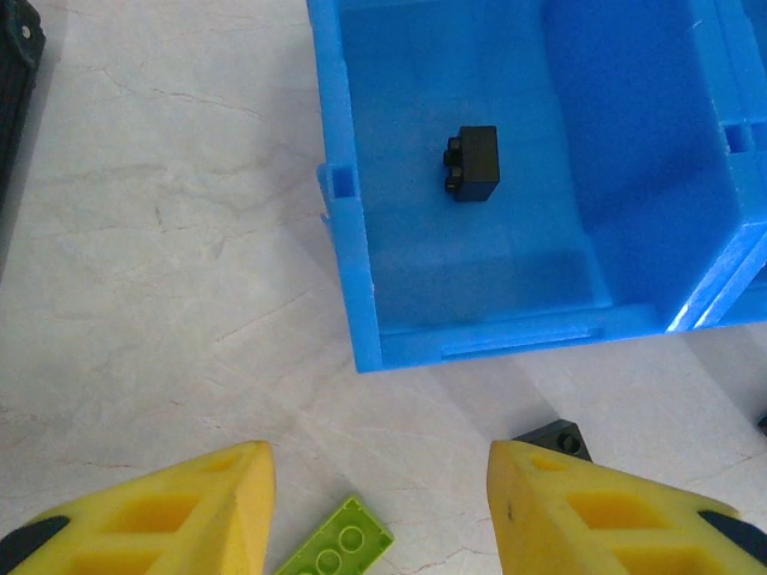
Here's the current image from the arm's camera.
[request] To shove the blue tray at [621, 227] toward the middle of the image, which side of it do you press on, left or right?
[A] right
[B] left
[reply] [A] right
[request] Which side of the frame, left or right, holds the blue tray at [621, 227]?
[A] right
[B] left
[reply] [A] right
